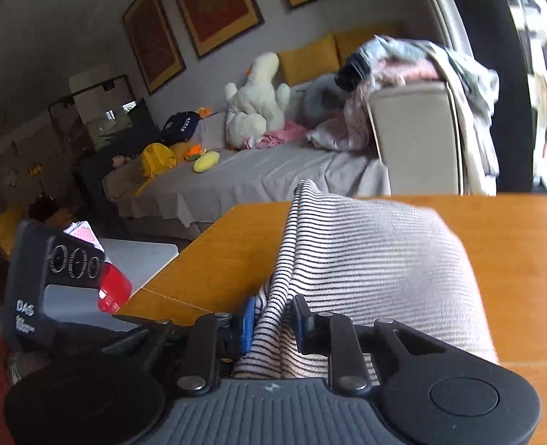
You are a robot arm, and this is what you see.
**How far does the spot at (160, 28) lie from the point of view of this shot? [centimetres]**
189.4 cm

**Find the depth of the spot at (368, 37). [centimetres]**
115.0 cm

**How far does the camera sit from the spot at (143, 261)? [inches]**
30.8 in

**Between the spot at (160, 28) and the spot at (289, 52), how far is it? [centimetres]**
144.4 cm

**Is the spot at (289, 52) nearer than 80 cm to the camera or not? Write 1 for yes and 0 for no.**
0

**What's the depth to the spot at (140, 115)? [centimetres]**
259.8 cm

